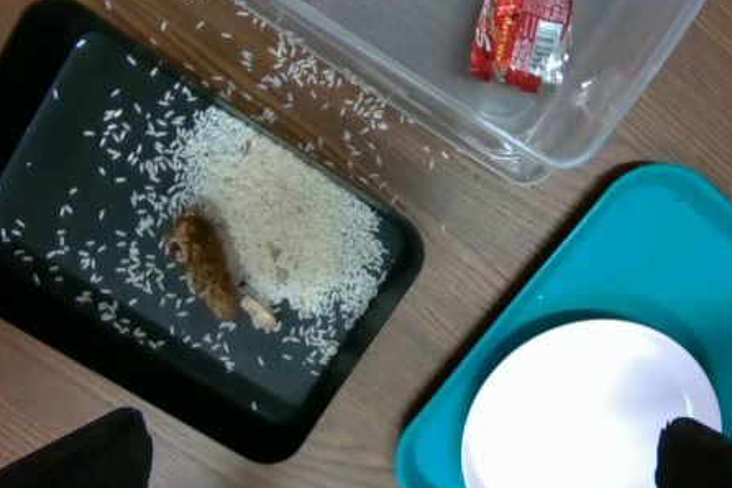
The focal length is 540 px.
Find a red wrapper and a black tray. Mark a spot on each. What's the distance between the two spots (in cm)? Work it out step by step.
Red wrapper: pixel (527, 7), depth ≈ 31.9 cm
Black tray: pixel (20, 156), depth ≈ 34.0 cm
Offset across the image ≈ 33.3 cm
Depth offset = 34.0 - 31.9 = 2.1 cm
Straight-line distance = √(offset across the image² + depth offset²) = √(33.3² + 2.1²) = 33.4 cm
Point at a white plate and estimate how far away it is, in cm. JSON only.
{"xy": [578, 401], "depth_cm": 38.7}
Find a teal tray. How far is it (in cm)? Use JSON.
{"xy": [665, 263], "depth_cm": 37.8}
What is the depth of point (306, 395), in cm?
37.7
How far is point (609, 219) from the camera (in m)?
0.371
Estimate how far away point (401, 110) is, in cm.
35.3
